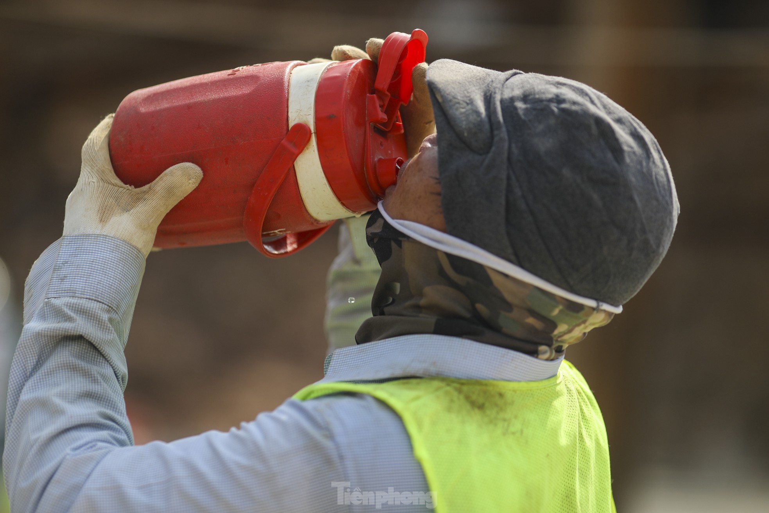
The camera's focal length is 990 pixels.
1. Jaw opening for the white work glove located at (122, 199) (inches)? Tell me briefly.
Maybe 4.0in.
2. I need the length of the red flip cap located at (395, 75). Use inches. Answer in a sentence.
I'd guess 3.7in.
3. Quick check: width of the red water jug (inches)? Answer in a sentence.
I'd put it at 6.5in.
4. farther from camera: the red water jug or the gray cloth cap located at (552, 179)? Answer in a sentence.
The farther one is the red water jug.
